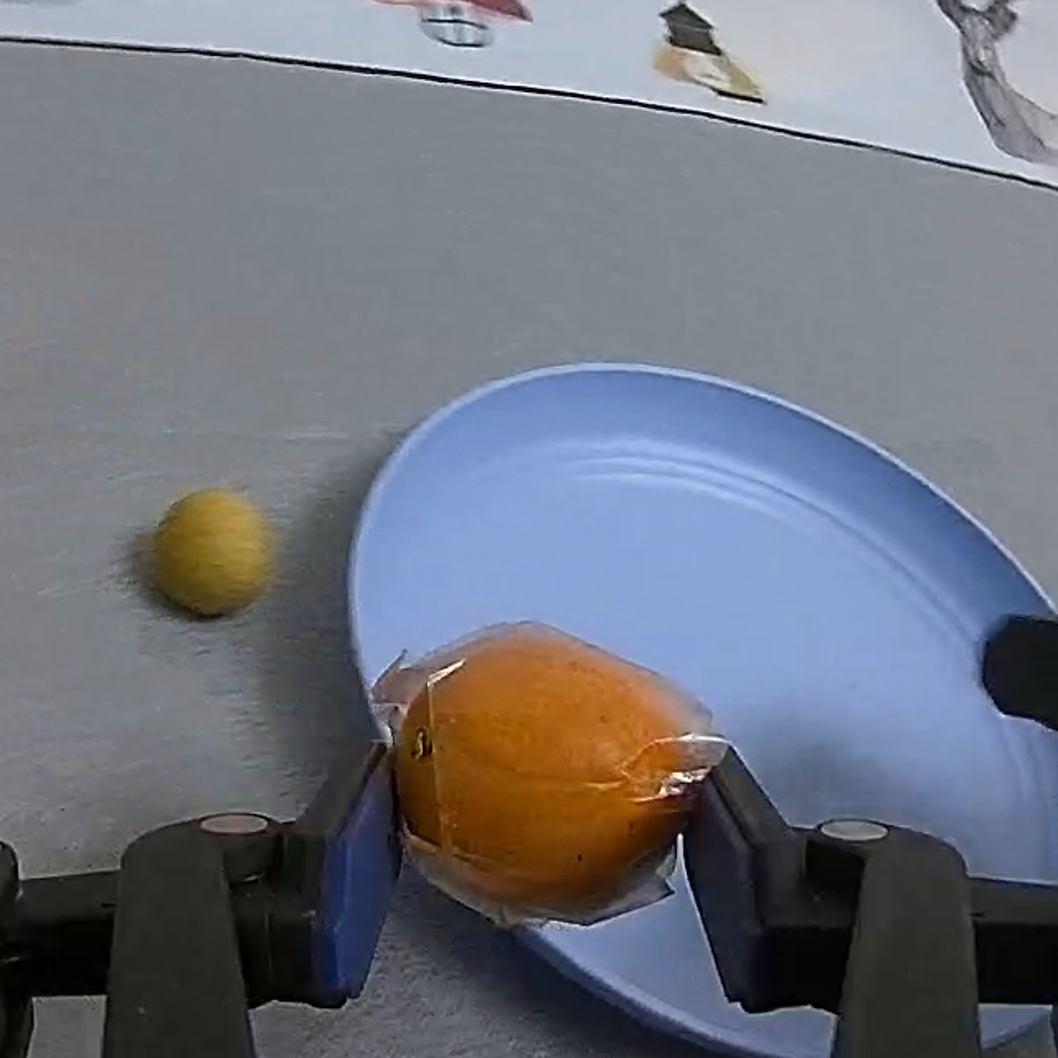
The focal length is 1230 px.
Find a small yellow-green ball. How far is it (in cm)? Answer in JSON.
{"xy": [215, 545], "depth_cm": 25.1}
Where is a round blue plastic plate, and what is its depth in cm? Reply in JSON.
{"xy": [690, 524], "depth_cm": 33.2}
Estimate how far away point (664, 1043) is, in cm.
21.9
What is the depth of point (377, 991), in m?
0.209
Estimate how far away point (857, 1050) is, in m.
0.070
